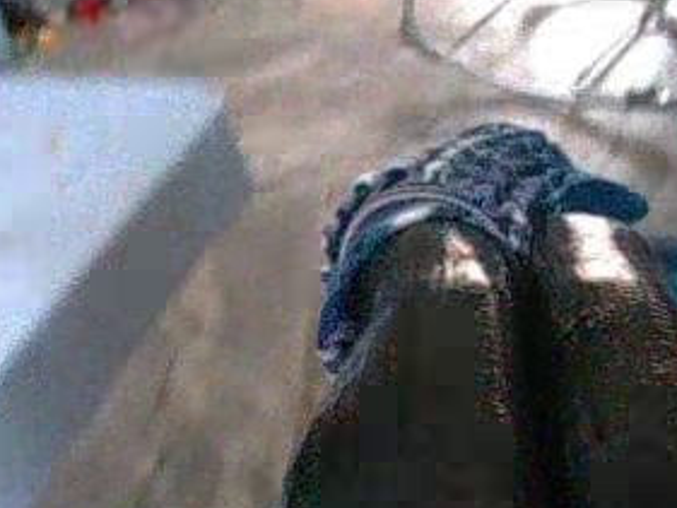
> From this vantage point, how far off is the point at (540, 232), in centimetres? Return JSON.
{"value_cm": 8.7}
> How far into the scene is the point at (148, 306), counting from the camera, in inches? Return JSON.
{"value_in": 13.4}
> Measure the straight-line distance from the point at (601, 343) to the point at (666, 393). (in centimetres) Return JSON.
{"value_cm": 0.6}
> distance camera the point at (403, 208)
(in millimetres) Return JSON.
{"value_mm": 89}
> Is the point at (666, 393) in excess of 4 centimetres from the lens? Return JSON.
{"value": true}
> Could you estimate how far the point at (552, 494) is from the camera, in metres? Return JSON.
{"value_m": 0.063}
